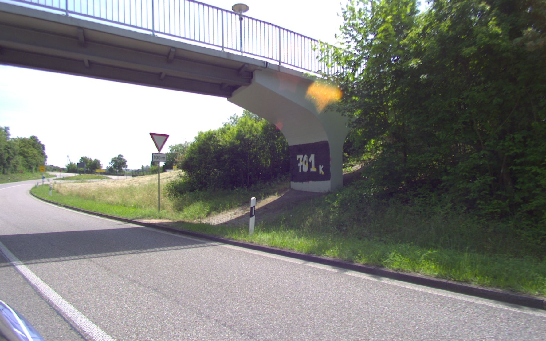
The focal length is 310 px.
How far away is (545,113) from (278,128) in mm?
8883

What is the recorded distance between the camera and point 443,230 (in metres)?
7.02

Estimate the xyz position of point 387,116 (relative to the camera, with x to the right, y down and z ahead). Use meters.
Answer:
(3.72, -1.72, 10.10)

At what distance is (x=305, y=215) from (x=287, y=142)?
7.23 m

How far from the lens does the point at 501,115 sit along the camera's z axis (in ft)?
24.4

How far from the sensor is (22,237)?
7856 millimetres

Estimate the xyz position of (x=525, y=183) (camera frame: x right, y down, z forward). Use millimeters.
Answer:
(6485, 327, 8048)

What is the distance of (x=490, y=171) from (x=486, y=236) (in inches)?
85.1

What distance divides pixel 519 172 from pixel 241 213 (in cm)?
852

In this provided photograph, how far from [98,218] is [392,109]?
11900 mm

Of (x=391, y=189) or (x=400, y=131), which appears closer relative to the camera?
(x=400, y=131)

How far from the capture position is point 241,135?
1526 cm

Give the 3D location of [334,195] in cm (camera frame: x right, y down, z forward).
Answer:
(217, 86, 1093)

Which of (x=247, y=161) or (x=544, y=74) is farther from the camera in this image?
(x=247, y=161)

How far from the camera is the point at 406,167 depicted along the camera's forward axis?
29.2 ft

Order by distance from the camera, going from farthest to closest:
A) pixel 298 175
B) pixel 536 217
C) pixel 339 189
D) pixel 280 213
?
1. pixel 298 175
2. pixel 339 189
3. pixel 280 213
4. pixel 536 217

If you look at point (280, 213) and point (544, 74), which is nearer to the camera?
point (544, 74)

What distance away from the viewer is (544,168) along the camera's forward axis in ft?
22.4

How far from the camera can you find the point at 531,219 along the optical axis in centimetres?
675

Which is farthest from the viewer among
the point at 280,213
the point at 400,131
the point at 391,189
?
the point at 280,213

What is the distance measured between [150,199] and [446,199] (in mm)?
13405

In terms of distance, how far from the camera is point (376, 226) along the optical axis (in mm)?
7974

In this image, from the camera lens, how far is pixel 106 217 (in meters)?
12.0
